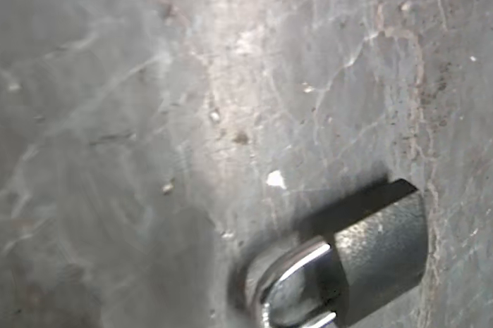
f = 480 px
(1) Suppose the black padlock moved straight down the image without any sideways drift. Would it end up in the left half of the frame?
Solution: no
(2) Suppose the black padlock moved straight down the image without any sideways drift. Would it end up in the right half of the frame?
Solution: yes
